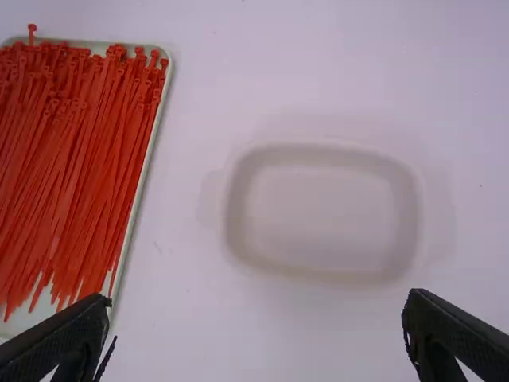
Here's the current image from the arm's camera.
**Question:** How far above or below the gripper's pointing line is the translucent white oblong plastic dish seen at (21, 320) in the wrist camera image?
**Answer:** 207 millimetres down

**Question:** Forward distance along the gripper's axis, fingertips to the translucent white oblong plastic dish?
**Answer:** Approx. 180 millimetres

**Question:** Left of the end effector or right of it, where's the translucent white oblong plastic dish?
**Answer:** Left

